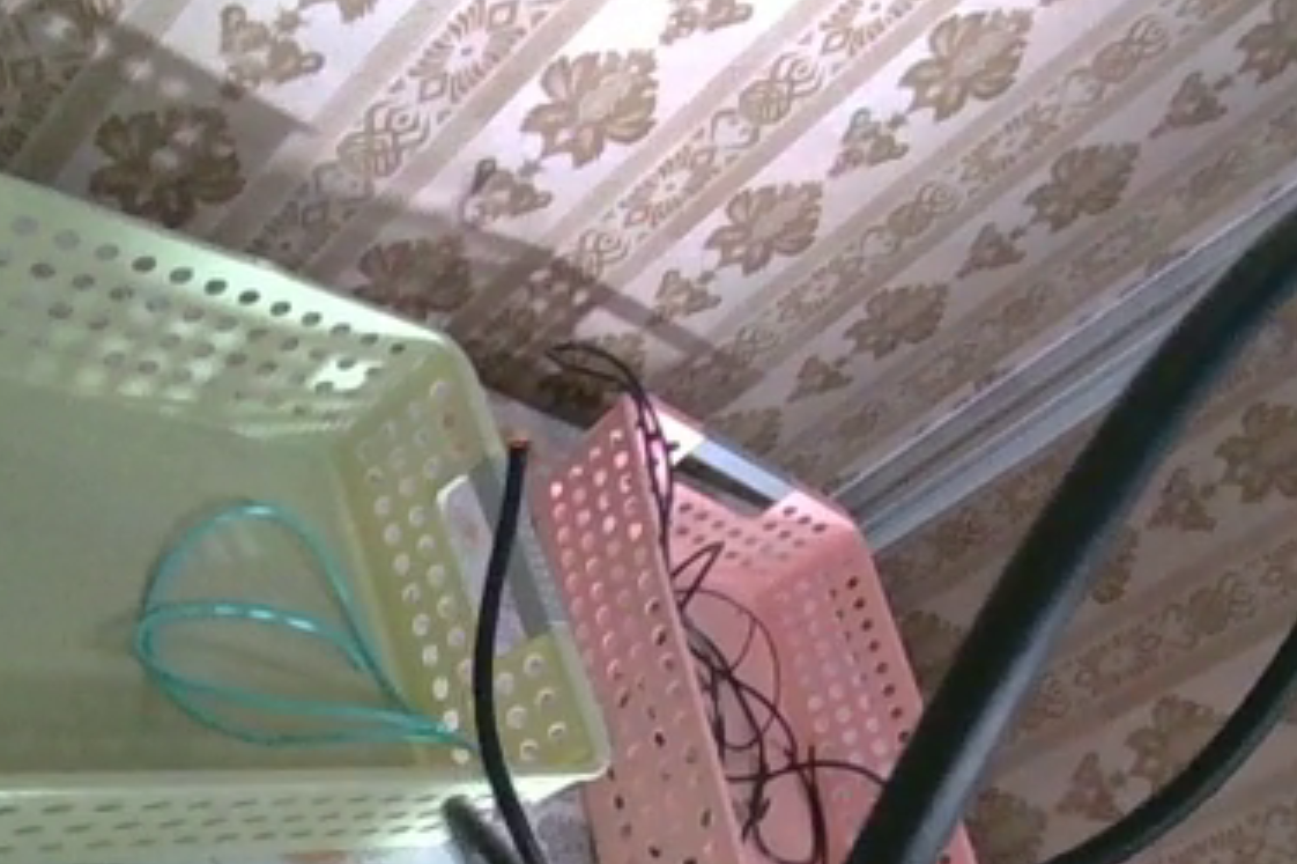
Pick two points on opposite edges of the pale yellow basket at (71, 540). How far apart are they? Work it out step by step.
Physical span ≈ 21.3 cm
Edges: (63, 201), (79, 860)
Span in pixels = √((79 - 63)² + (860 - 201)²) = 659 px
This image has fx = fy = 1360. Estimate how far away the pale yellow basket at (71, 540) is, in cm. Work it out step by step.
Distance from the camera = focal length × physical span / span in pixels = 1360 × 21.3 / 659 = 44.0 cm
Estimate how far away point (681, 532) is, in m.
0.779
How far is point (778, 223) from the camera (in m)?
0.747
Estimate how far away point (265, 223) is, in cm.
64.4
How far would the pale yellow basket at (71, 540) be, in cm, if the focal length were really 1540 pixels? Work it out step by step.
Distance from the camera = focal length × physical span / span in pixels = 1540 × 21.3 / 659 = 49.8 cm
